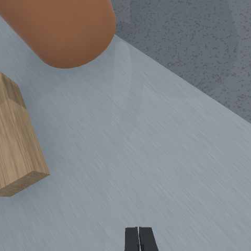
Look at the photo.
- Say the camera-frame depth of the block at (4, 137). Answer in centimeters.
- 17.8 cm or so.
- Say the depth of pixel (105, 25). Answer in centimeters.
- 19.9 cm or so.
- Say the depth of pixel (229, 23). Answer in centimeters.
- 19.8 cm or so.
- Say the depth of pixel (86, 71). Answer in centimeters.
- 21.3 cm or so.
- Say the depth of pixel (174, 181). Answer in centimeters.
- 16.6 cm or so.
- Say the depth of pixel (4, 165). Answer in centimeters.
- 17.0 cm or so.
